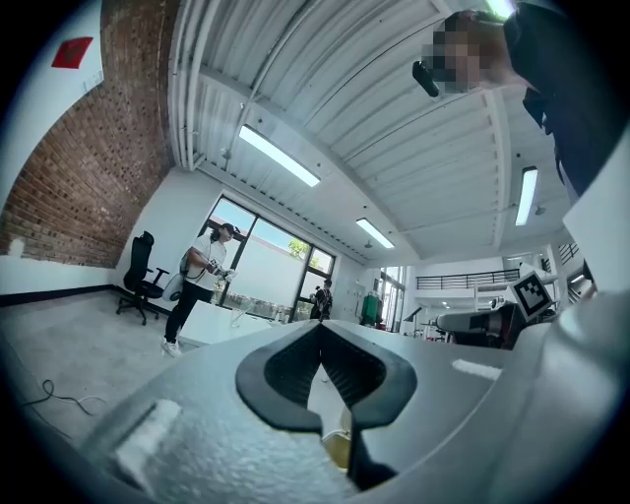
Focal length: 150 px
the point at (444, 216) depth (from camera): 2.16 metres
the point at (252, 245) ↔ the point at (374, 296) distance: 4.07 metres
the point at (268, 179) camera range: 2.56 metres
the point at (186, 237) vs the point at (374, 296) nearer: the point at (186, 237)
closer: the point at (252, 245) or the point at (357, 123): the point at (357, 123)
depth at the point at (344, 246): 4.37 metres
